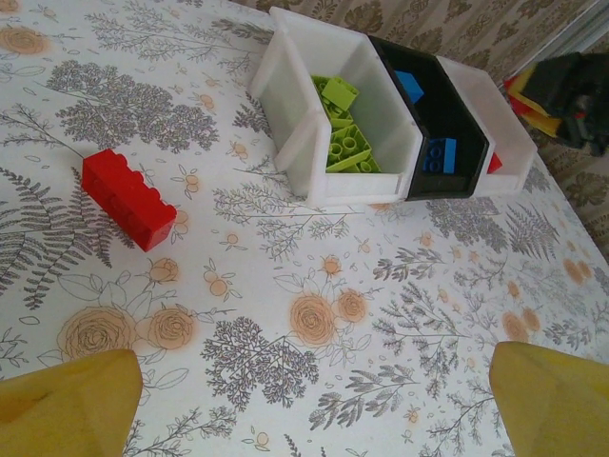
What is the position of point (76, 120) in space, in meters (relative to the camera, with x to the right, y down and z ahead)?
(-0.172, -0.081, 0.273)

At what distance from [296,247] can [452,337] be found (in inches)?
7.03

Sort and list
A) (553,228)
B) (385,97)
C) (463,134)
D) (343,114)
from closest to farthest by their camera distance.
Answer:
(385,97) → (343,114) → (463,134) → (553,228)

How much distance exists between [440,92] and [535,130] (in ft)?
1.44

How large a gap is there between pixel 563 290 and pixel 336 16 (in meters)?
0.50

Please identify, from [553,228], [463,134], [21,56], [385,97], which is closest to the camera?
[21,56]

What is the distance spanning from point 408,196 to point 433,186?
0.144ft

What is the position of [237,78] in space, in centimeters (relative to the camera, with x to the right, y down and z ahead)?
(-7.3, -15.7, 38.4)

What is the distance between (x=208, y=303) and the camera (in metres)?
0.26

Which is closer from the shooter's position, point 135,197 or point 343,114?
point 135,197

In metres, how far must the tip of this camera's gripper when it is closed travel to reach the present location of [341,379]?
0.20

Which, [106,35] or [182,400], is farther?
[106,35]

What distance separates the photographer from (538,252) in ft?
1.71

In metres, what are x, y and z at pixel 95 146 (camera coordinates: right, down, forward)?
(-0.156, -0.061, 0.271)

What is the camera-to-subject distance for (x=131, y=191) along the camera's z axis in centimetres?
23.4

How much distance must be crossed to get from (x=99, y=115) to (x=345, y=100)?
226mm

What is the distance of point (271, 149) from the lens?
0.36 meters

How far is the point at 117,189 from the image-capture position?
0.754 ft

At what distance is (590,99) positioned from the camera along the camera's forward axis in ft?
1.13

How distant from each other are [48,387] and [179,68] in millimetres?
341

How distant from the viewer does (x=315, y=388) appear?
26.4 centimetres

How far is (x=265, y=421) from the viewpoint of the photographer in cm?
23.8

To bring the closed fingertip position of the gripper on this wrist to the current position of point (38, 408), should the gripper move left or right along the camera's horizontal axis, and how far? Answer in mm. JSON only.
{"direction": "left", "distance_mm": 50}

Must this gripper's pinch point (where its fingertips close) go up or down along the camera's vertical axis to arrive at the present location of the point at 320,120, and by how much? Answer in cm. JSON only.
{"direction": "up", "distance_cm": 11.8}

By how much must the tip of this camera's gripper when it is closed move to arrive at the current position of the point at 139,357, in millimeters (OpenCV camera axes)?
(-102, 42, 126)

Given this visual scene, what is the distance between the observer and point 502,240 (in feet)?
1.60
